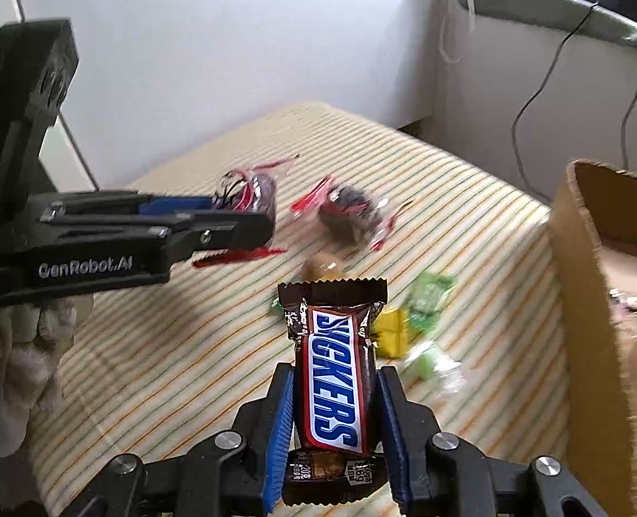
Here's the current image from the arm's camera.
Which one is less deep in the scene, pixel (471, 140) or pixel (180, 446)? Format: JSON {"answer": "pixel (180, 446)"}
checking depth order, pixel (445, 116) or pixel (139, 340) nearer the camera? Format: JSON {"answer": "pixel (139, 340)"}
closer one? pixel (191, 174) / pixel (261, 204)
Format: JSON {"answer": "pixel (261, 204)"}
What is the distance between the camera and pixel (459, 320), in cm? Format: JSON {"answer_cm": 19.3}
What's the distance between pixel (261, 204) and pixel (180, 446), in cm? Format: JSON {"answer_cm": 13.5}
How far do you reckon pixel (471, 140) is from pixel (445, 116), in cm? Format: JSON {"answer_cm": 7.5}
What's the as-the-crow-flies distance from pixel (139, 340) to pixel (191, 174), in cm? Format: JSON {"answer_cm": 19.5}
